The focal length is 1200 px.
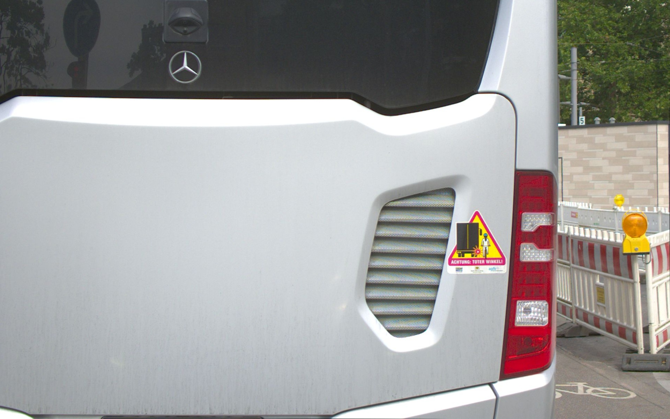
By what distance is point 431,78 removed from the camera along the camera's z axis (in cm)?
382

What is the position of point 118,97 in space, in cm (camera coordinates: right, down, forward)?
(-69, -34, 383)

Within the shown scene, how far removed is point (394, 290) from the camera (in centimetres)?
386

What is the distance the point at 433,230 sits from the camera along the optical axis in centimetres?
390

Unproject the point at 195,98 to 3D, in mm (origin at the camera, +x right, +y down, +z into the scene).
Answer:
(-441, -341, 3831)

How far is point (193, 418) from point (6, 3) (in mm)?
1434

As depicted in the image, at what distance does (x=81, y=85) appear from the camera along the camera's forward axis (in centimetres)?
383

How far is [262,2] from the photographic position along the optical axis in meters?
3.79

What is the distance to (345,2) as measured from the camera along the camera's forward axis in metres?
3.82

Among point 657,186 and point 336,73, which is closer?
point 336,73

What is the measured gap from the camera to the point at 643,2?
7442cm

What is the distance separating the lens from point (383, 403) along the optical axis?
3832mm

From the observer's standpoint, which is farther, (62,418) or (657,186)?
(657,186)

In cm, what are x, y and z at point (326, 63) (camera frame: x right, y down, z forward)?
(-2, -45, 380)

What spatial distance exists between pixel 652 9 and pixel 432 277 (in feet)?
234

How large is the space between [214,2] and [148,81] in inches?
12.8

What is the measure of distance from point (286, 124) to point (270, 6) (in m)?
0.37

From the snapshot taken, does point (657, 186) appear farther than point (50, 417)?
Yes

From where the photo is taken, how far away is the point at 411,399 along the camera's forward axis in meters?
3.84

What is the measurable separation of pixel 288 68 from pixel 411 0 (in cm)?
45

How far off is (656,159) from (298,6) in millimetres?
24797
